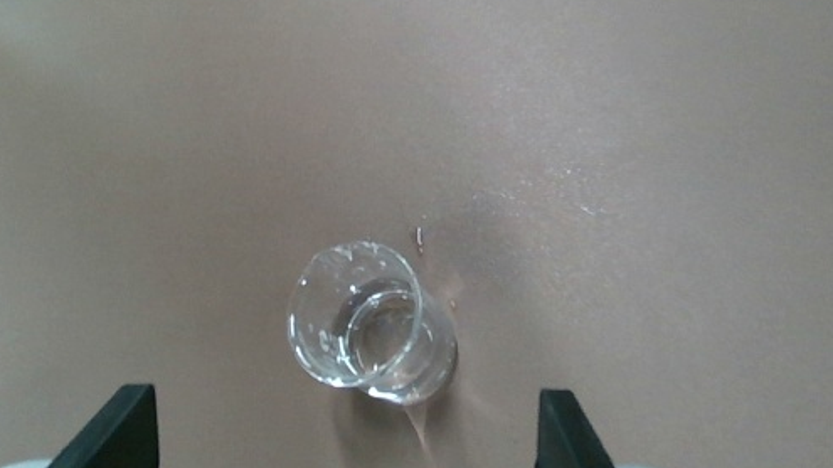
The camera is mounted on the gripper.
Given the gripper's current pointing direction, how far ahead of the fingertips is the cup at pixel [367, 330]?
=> About 107 millimeters, forward only.
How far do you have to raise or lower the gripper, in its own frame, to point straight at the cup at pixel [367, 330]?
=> It's 21 millimeters down.
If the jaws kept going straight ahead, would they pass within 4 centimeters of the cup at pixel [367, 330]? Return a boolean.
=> True
